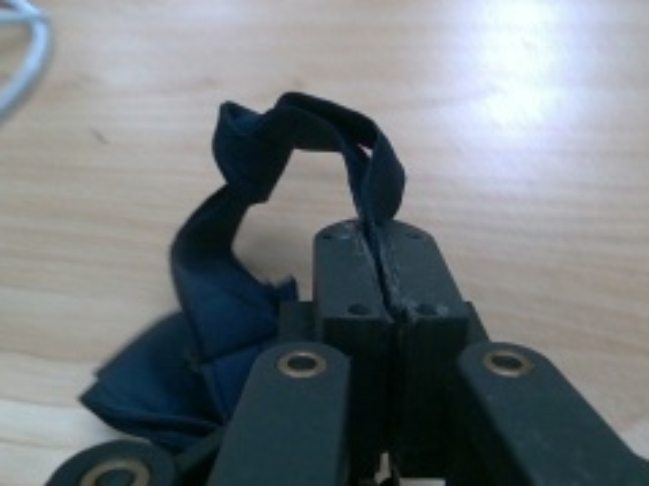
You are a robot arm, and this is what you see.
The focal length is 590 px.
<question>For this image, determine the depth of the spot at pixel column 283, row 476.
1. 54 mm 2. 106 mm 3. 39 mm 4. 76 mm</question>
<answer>1.</answer>
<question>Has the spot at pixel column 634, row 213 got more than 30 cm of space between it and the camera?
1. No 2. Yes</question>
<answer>1.</answer>
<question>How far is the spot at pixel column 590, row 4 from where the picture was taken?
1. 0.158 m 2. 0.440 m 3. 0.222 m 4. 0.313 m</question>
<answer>3.</answer>
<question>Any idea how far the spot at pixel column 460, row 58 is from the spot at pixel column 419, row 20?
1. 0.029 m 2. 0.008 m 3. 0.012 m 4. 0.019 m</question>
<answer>1.</answer>
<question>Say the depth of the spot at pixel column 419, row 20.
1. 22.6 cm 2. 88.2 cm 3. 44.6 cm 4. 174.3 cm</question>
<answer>1.</answer>
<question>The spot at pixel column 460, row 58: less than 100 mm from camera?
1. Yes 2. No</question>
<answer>2.</answer>
